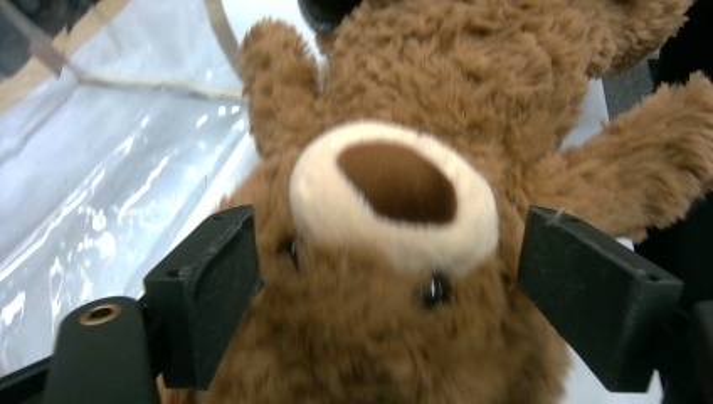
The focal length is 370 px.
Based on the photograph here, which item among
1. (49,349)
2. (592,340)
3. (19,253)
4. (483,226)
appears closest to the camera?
(592,340)

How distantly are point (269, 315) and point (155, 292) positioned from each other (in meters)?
0.035

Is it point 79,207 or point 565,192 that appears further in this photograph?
point 79,207

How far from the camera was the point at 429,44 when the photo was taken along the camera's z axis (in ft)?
0.509

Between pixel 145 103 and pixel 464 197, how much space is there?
316 millimetres

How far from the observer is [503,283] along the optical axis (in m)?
0.098

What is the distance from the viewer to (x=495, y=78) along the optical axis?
0.147 m

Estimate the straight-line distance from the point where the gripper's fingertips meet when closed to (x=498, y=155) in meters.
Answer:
0.058

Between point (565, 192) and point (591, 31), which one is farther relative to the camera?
point (591, 31)

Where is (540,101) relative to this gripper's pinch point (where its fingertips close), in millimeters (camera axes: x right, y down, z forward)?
(67, -49, 38)

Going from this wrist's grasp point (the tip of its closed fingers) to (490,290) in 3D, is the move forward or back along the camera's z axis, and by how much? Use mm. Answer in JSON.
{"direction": "back", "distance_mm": 21}

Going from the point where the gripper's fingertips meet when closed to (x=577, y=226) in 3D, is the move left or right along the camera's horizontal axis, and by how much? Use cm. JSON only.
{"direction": "right", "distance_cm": 4.2}

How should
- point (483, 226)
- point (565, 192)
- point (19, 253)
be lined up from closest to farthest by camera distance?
point (483, 226) → point (565, 192) → point (19, 253)

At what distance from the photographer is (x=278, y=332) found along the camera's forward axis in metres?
0.090

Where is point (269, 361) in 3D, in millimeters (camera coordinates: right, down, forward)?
(-21, 38, 88)

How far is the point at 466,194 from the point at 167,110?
29.3 centimetres

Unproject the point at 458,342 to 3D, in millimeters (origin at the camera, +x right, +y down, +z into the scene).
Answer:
(25, 34, 88)

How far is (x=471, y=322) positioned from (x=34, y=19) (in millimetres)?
411

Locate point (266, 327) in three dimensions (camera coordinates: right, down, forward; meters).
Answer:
(-0.022, 0.031, 0.090)

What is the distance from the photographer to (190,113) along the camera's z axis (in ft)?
0.987

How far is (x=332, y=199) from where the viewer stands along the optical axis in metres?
0.110

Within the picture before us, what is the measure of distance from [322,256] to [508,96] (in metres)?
0.105

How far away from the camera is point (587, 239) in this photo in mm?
77

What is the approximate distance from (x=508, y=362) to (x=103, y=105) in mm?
370

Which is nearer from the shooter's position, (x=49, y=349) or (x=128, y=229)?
(x=49, y=349)

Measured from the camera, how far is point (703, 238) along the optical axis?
0.229 meters

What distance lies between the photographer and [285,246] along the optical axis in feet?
0.314
